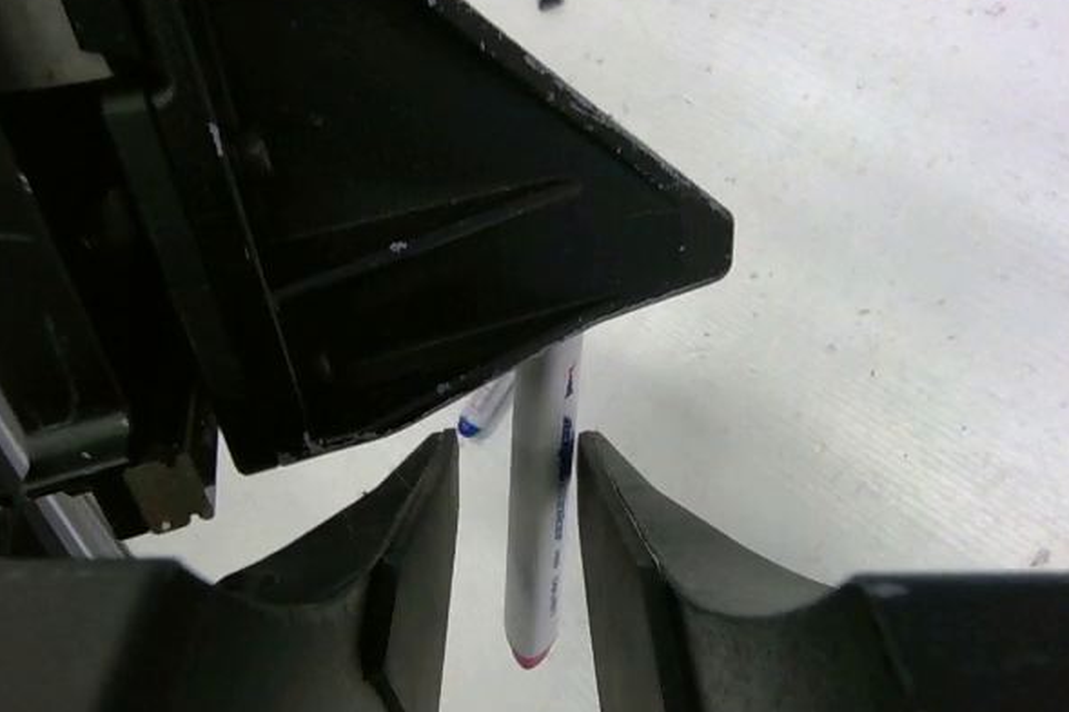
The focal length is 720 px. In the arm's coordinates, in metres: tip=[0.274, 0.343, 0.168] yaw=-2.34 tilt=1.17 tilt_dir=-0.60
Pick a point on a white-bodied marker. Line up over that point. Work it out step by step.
White-bodied marker: at (545, 380)
Where the gripper would land: (514, 418)
Gap right in the picture ≈ 0.013 m
Gap up in the picture ≈ 0.003 m
Picture right, in the arm's axes = (cos(yaw), sin(yaw)) = (cos(-2.34), sin(-2.34)) = (-0.696, -0.718)
Picture up, in the arm's axes = (-sin(yaw), cos(yaw)) = (0.718, -0.696)
Move = gap right · picture right + gap up · picture up = 0.013 · (-0.696, -0.718) + 0.003 · (0.718, -0.696) = (-0.007, -0.011) m
New position = tip + move = (0.274, 0.343) + (-0.007, -0.011) = (0.267, 0.332) m
Distance to move = √((-0.007)² + (-0.011)²) = 0.013 m
Lined up before the move (within 0.02 m)? 0.013 < 0.02, so yes
